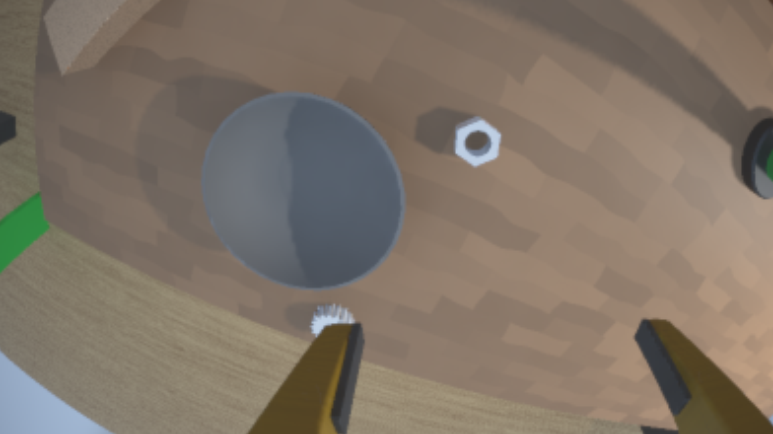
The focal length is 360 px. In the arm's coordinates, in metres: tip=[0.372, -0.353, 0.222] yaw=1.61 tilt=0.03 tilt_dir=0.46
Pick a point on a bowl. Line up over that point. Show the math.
Bowl: pixel (302, 190)
Where the gripper would land: (458, 138)
Error right in the picture ≈ -0.131 m
Error up in the picture ≈ -0.046 m
Picture right, in the arm's axes = (cos(yaw), sin(yaw)) = (cos(1.61), sin(1.61)) = (-0.039, 0.999)
Picture up, in the arm's axes = (-sin(yaw), cos(yaw)) = (-0.999, -0.039)
Move = error right * picture right + error up * picture up = -0.131 * (-0.039, 0.999) + (-0.046) * (-0.999, -0.039) = (0.051, -0.129) m
Target = tip + move = (0.372, -0.353) + (0.051, -0.129) = (0.423, -0.482) m
Length of the move = sqrt(0.051^2 + (-0.129)^2) = 0.139 m
Lined up before moving (within 0.02 m)? 0.139 >= 0.02, so no
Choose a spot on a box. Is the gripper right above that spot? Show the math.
Box: pixel (129, 4)
Where the gripper would land: (458, 138)
Error right in the picture ≈ -0.256 m
Error up in the picture ≈ 0.147 m
Picture right, in the arm's axes = (cos(yaw), sin(yaw)) = (cos(1.61), sin(1.61)) = (-0.039, 0.999)
Picture up, in the arm's axes = (-sin(yaw), cos(yaw)) = (-0.999, -0.039)
Move = error right * picture right + error up * picture up = -0.256 * (-0.039, 0.999) + 0.147 * (-0.999, -0.039) = (-0.137, -0.261) m
Target = tip + move = (0.372, -0.353) + (-0.137, -0.261) = (0.235, -0.614) m
Length of the move = sqrt((-0.137)^2 + (-0.261)^2) = 0.295 m
Lined up (within 0.02 m)? 0.295 >= 0.02, so no
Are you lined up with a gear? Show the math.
Gear: pixel (330, 316)
Where the gripper would land: (458, 138)
Error right in the picture ≈ -0.123 m
Error up in the picture ≈ -0.178 m
Picture right, in the arm's axes = (cos(yaw), sin(yaw)) = (cos(1.61), sin(1.61)) = (-0.039, 0.999)
Picture up, in the arm's axes = (-sin(yaw), cos(yaw)) = (-0.999, -0.039)
Move = error right * picture right + error up * picture up = -0.123 * (-0.039, 0.999) + (-0.178) * (-0.999, -0.039) = (0.183, -0.116) m
Target = tip + move = (0.372, -0.353) + (0.183, -0.116) = (0.555, -0.469) m
Length of the move = sqrt(0.183^2 + (-0.116)^2) = 0.217 m
Lined up (within 0.02 m)? 0.217 >= 0.02, so no
